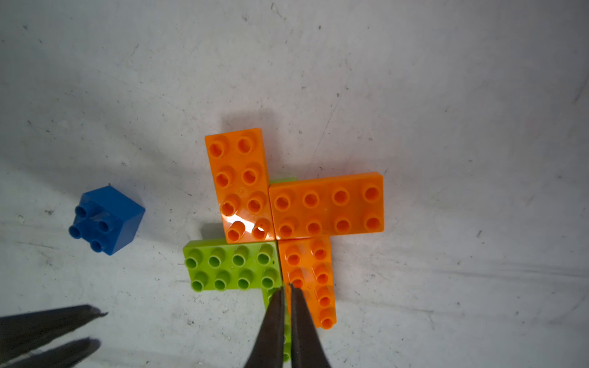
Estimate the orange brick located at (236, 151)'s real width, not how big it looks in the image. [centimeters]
About 3.2 centimeters.
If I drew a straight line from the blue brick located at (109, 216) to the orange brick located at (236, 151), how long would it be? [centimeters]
Estimated: 9.8 centimeters.
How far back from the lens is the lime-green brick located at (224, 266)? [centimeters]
Roughly 13.6 centimeters from the viewpoint.
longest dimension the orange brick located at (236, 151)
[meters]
It's about 0.062 meters long.
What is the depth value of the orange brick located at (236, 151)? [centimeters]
I'd estimate 11.5 centimeters.
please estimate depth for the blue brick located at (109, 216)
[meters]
Maybe 0.135 meters.
